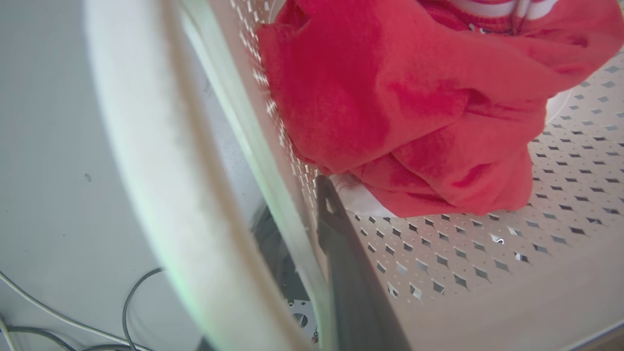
From the lens, point (61, 318) is about 40.0 cm away.
The actual distance between point (69, 168) and point (61, 318) is close to 28.3 cm.
Point (88, 271) lies at roughly 38.4 cm from the camera.
The picture puts point (129, 244) at a depth of 38.1 cm.
